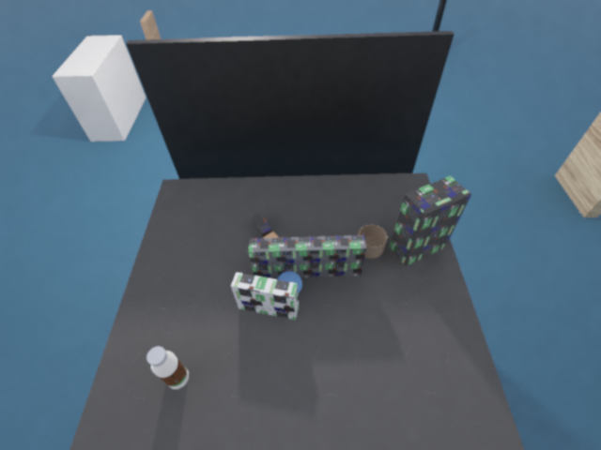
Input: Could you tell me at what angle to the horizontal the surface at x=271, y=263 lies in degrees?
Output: 90
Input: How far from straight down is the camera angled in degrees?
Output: 39
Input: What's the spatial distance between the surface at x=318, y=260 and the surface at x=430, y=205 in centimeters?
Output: 25.9
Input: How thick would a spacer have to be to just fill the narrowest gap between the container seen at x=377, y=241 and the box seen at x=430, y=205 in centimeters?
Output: 1.5
